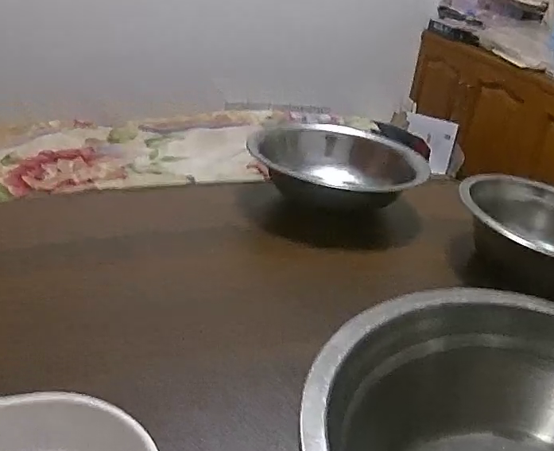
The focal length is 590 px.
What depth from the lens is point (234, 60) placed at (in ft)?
6.901

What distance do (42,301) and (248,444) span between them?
0.141m

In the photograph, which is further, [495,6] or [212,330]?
[495,6]

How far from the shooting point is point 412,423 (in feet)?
0.666

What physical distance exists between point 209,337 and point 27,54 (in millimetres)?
1898

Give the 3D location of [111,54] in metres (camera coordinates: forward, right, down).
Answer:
(1.954, -0.577, -0.606)

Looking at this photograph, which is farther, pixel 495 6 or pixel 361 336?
pixel 495 6

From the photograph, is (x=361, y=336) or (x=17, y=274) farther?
(x=17, y=274)

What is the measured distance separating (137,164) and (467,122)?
4.042ft

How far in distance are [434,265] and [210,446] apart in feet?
0.678

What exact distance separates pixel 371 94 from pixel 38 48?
125.9 centimetres

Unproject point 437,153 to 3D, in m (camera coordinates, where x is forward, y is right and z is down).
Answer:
(2.053, 0.556, -0.267)

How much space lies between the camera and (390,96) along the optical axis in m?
2.328

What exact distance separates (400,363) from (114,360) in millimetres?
127

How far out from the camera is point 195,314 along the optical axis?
291mm

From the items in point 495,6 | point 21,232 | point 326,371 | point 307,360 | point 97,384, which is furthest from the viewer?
point 495,6

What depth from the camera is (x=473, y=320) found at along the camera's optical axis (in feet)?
0.707

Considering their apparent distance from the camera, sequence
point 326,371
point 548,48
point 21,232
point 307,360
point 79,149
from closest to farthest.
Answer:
point 326,371, point 307,360, point 21,232, point 79,149, point 548,48

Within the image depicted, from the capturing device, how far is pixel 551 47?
173.6 cm

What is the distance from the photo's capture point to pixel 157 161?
1.207m

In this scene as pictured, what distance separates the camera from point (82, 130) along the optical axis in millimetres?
1320

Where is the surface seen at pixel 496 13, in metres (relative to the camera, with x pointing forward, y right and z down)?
(1.972, 0.750, -0.806)

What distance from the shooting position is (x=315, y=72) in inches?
86.86
